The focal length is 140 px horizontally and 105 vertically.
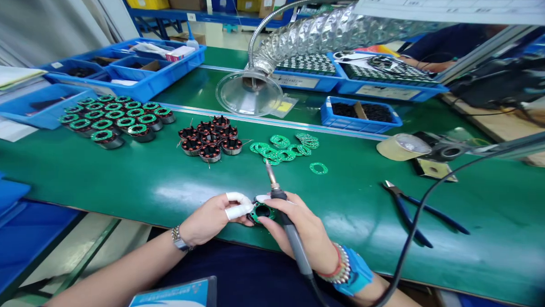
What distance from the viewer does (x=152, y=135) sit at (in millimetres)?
320

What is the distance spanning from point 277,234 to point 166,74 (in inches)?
26.80

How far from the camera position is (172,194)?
25.3 centimetres

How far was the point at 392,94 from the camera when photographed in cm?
70.9

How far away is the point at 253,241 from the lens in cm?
24.8

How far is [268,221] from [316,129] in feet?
1.30

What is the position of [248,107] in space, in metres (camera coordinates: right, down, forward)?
(-0.077, -0.194, 0.448)

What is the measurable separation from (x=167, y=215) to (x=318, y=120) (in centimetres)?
57.5

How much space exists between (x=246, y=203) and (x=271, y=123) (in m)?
0.33

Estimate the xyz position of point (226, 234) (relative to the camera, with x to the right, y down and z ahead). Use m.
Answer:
(-0.082, 0.191, 0.243)

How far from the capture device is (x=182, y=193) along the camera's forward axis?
26.0cm

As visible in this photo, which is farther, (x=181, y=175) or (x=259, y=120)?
(x=259, y=120)

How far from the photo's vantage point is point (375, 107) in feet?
1.79

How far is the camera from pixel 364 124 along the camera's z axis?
20.51 inches

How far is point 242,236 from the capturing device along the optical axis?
0.25 meters

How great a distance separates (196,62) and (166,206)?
0.80 metres

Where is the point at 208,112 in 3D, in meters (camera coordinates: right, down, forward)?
(-0.191, -0.166, 0.396)

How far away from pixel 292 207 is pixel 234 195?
0.345ft

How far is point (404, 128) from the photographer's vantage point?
3.110 feet
